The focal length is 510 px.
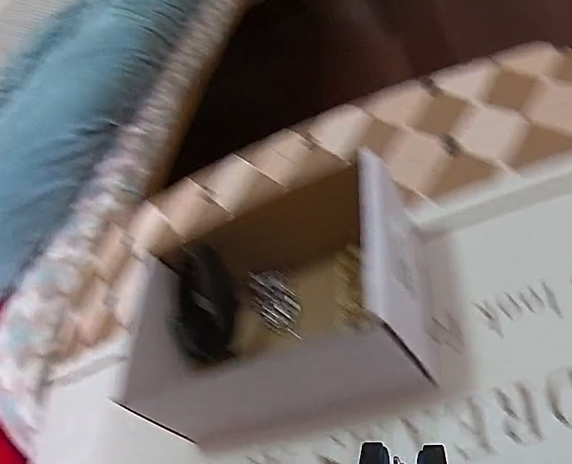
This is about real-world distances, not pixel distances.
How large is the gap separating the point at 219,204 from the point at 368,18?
1466 millimetres

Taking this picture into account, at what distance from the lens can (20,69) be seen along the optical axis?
1.844 metres

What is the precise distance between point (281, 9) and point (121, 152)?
177.3 cm

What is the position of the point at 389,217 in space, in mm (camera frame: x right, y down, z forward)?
(57, -8, 280)

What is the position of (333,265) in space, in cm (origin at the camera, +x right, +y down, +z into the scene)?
(3.2, 2.3, 35.4)

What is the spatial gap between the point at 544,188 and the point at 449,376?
13.8cm

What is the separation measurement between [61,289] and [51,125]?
24.2cm

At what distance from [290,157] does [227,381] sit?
0.263m

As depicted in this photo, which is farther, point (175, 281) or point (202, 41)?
point (202, 41)

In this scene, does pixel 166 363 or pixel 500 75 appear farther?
pixel 500 75

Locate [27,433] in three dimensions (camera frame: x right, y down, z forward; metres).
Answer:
(-0.313, 0.211, 0.513)

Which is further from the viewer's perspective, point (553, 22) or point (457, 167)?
point (553, 22)

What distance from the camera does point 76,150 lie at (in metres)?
0.709

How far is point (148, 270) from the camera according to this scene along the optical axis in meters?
0.360

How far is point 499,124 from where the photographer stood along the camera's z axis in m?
0.356

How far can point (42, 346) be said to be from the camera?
565 millimetres

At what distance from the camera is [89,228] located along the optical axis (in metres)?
0.686

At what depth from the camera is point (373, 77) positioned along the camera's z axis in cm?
141.7

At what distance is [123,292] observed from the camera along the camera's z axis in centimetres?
50.7

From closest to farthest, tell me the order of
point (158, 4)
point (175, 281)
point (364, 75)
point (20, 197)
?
point (175, 281) < point (20, 197) < point (158, 4) < point (364, 75)

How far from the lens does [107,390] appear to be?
1.403 ft

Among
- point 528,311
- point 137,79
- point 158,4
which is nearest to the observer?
point 528,311

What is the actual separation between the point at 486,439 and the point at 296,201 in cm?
18.4
